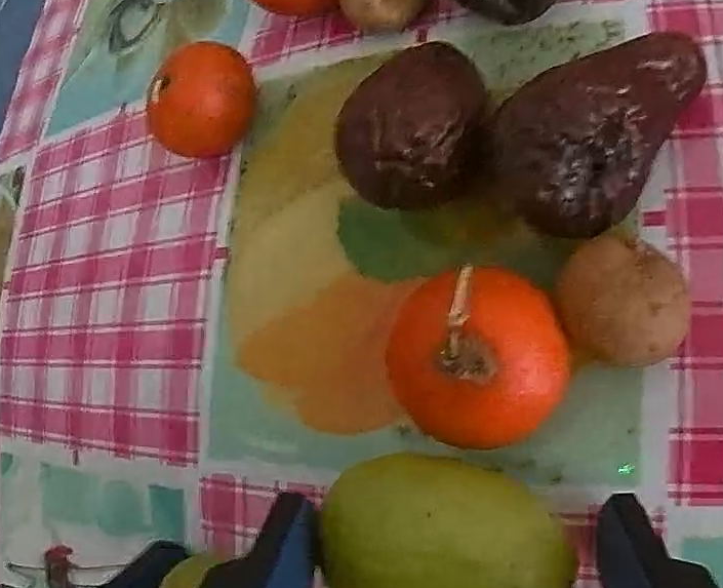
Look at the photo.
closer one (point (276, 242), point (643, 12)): point (643, 12)
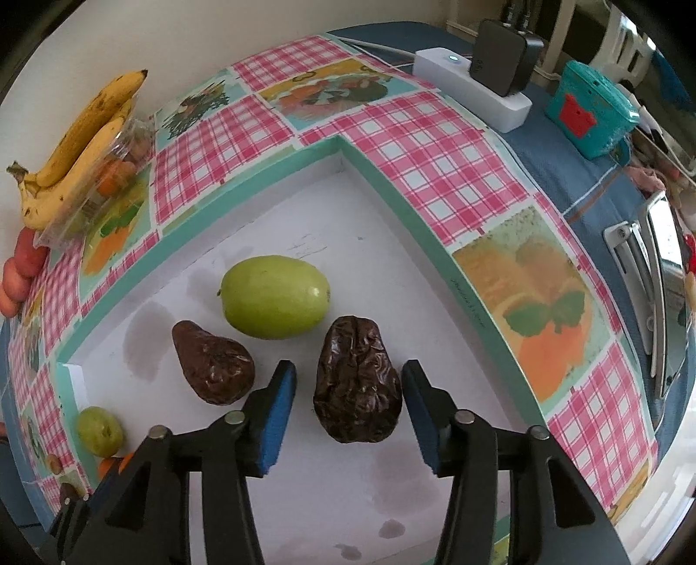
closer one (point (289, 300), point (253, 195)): point (289, 300)
